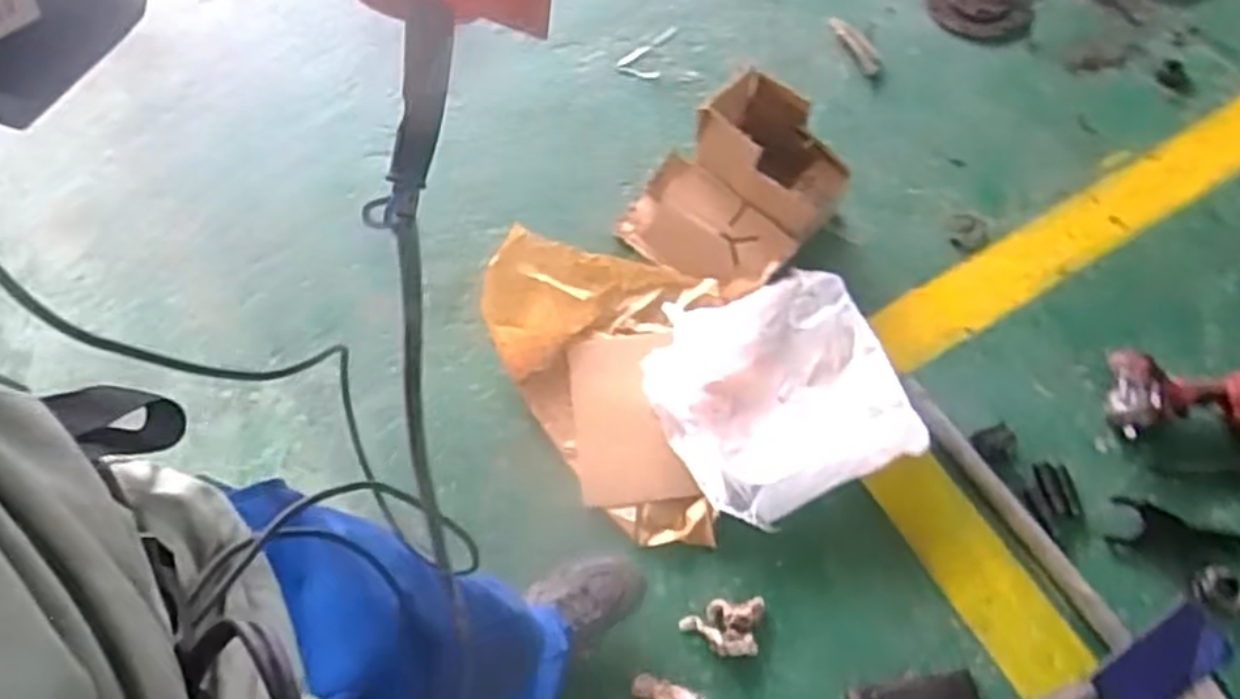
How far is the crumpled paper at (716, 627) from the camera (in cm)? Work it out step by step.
Opposite edges: (678, 624), (760, 623)
Actual size ≈ 11.4 cm
Size in the image = sqrt((760 - 678)^2 + (624 - 623)^2) = 82 px
Focal length ≈ 920 px
Distance from the camera = focal length * actual size / size in the image = 920 * 11.4 / 82 = 127.9 cm
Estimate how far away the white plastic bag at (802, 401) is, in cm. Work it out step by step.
Opposite edges: (664, 304), (775, 523)
Actual size ≈ 37.1 cm
Size in the image = sqrt((775 - 664)^2 + (523 - 304)^2) = 246 px
Distance from the camera = focal length * actual size / size in the image = 920 * 37.1 / 246 = 138.7 cm
